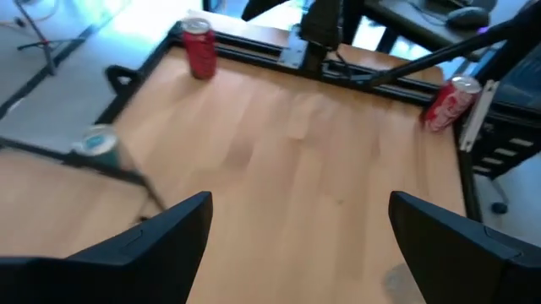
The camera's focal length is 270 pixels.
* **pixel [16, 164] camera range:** 33 centimeters
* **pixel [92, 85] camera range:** 173 centimeters
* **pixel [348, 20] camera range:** 87 centimeters
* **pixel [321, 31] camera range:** 57 centimeters
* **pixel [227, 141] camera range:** 55 centimeters
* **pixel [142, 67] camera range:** 62 centimeters
